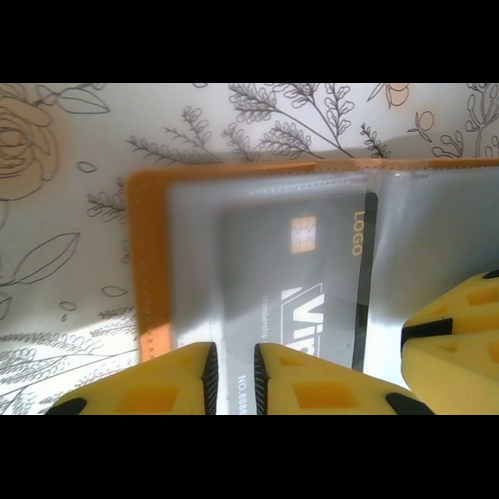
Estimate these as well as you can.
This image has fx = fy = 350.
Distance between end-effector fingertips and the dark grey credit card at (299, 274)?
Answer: Approx. 3.5 cm
